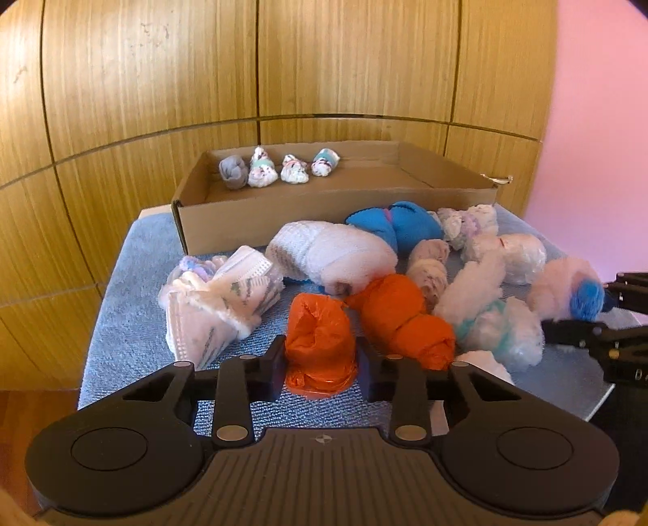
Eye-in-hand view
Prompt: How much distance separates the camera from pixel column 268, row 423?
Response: 0.148 meters

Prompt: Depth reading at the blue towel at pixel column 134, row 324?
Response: 0.199 meters

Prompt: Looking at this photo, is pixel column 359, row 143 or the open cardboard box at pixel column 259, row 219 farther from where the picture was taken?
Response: Pixel column 359, row 143

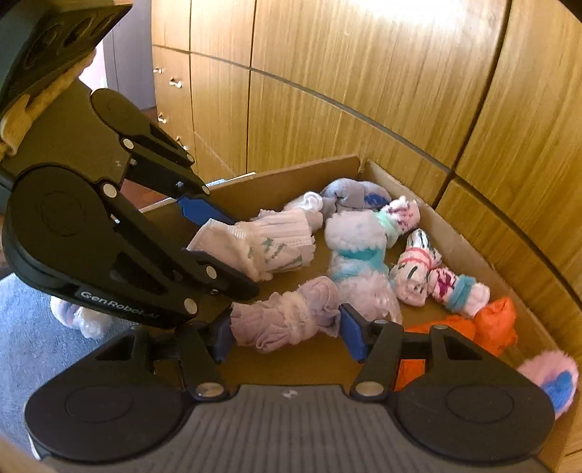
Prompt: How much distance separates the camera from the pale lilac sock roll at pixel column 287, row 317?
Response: 0.121 meters

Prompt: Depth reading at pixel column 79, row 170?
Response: 0.080 meters

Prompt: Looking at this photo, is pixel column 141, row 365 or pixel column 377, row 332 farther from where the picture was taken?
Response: Pixel column 377, row 332

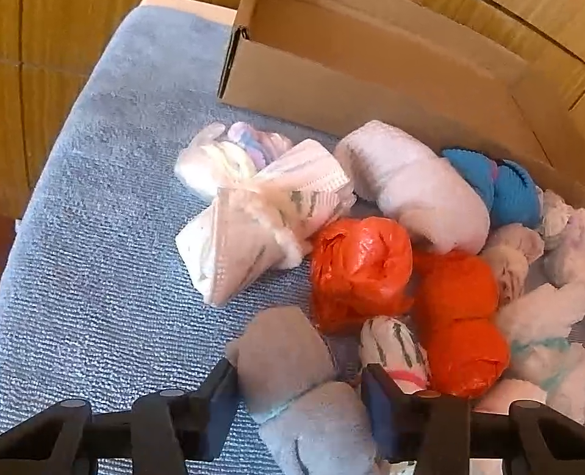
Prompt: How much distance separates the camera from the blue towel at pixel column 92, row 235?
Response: 0.185 meters

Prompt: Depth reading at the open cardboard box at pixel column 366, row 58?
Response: 0.383 meters

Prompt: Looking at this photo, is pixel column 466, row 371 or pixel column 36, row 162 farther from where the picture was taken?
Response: Pixel column 36, row 162

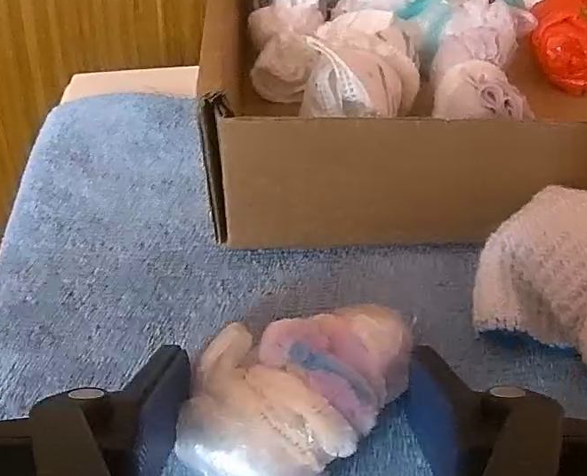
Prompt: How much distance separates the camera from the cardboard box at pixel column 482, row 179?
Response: 0.192 meters

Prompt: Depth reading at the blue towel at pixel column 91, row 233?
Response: 0.224 meters

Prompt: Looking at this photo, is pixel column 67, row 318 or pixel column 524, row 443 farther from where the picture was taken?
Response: Pixel column 67, row 318

